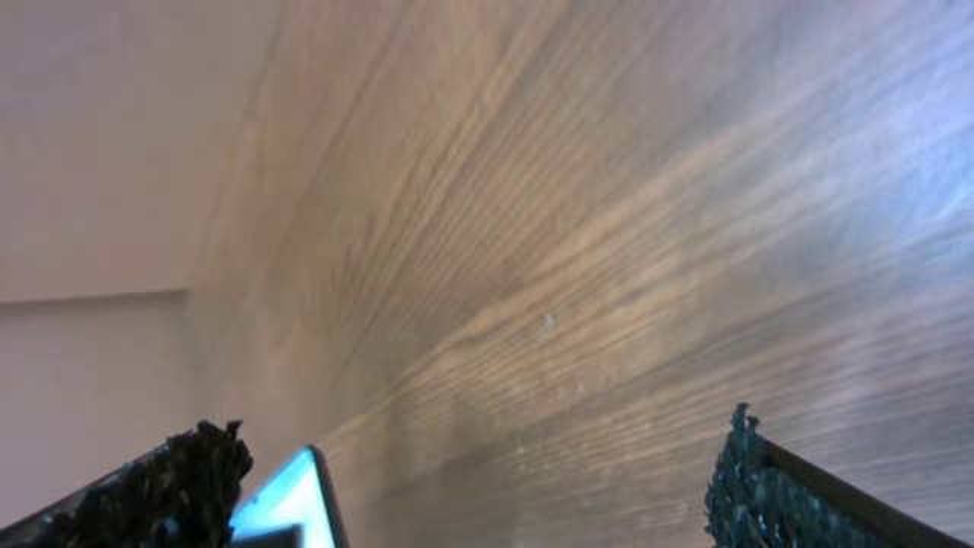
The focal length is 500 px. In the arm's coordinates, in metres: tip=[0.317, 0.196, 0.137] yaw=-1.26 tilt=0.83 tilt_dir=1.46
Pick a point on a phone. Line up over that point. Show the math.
Phone: at (289, 516)
Spot straight below the gripper: (739, 329)
Gap right in the picture: about -0.138 m
Gap up in the picture: about -0.087 m
Picture right, in the arm's axes = (cos(yaw), sin(yaw)) = (cos(-1.26), sin(-1.26)) = (0.306, -0.952)
Picture up, in the arm's axes = (-sin(yaw), cos(yaw)) = (0.952, 0.306)
Move = gap right * picture right + gap up * picture up = -0.138 * (0.306, -0.952) + (-0.087) * (0.952, 0.306) = (-0.125, 0.105) m
Goal = tip + move = (0.317, 0.196) + (-0.125, 0.105) = (0.192, 0.301) m
Length of the move = sqrt((-0.125)^2 + 0.105^2) = 0.163 m
Lined up before moving (within 0.02 m)? 0.163 >= 0.02, so no
